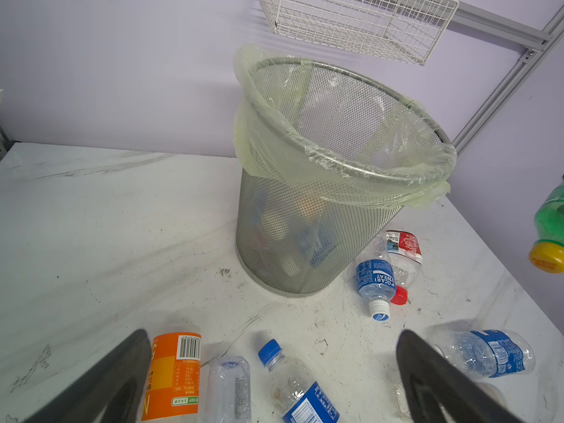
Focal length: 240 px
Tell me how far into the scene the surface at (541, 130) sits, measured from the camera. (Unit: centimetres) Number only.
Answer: 62.2
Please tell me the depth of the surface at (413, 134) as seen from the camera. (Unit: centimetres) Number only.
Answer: 34.3
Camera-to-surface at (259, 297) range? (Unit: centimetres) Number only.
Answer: 41.8
